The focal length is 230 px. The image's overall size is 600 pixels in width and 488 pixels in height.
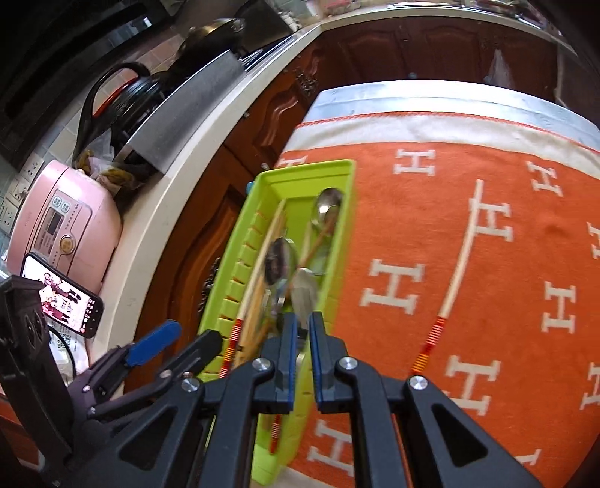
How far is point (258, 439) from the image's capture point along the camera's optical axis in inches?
6.71

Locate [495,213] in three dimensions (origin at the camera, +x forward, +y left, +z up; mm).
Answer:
(159, -187, 44)

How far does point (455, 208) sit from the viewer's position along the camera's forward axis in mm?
182

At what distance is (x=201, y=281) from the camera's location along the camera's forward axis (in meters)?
0.361

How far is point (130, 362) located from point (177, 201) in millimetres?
228

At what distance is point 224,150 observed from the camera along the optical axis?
1.198 ft

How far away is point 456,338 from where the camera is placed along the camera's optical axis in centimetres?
14.1

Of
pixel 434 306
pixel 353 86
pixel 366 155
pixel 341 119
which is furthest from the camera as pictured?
pixel 353 86

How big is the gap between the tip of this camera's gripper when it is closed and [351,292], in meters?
0.083

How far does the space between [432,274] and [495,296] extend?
0.062 m

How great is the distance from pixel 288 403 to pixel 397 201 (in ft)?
0.688

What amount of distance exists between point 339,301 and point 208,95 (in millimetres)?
446

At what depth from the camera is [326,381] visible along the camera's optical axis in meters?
0.072

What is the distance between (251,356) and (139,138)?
0.347 meters

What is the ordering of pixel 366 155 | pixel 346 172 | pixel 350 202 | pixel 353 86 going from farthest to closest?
pixel 353 86 → pixel 366 155 → pixel 346 172 → pixel 350 202

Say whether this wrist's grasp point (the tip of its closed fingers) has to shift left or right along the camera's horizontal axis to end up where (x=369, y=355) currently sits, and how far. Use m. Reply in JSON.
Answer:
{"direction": "right", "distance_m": 0.055}

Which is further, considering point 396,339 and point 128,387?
point 128,387

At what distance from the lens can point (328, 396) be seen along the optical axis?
67 millimetres

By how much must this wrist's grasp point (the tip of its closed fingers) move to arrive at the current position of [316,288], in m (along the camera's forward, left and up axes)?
(0.050, -0.011, 0.013)

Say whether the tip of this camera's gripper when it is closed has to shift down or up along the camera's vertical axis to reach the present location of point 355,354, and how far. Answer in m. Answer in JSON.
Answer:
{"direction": "down", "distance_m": 0.042}

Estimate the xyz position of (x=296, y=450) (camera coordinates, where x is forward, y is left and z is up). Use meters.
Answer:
(0.152, 0.004, -0.170)

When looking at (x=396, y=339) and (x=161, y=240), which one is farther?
(x=161, y=240)

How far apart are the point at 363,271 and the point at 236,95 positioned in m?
0.393

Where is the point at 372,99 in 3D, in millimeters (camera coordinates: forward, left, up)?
(312, -124, 275)

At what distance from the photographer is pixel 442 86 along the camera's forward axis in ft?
0.850

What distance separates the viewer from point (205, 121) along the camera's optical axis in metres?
0.343

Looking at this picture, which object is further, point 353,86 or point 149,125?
point 353,86
